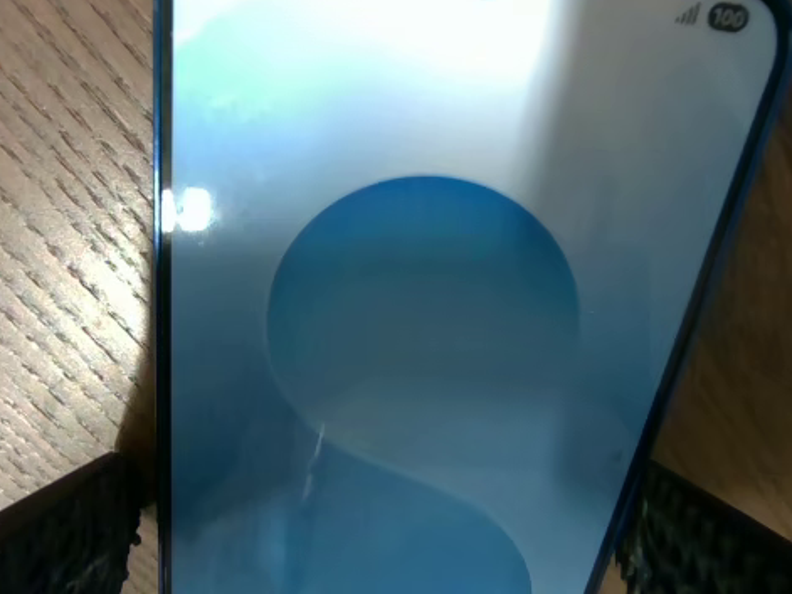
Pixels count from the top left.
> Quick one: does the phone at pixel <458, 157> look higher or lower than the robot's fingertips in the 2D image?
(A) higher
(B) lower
(A)
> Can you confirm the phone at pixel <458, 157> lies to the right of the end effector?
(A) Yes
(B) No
(A)
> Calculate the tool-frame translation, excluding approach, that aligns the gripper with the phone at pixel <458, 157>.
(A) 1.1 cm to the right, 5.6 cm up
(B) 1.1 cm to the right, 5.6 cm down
(A)
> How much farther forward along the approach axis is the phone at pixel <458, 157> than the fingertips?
0.5 cm
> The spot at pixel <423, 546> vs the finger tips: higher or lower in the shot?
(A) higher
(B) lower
(B)
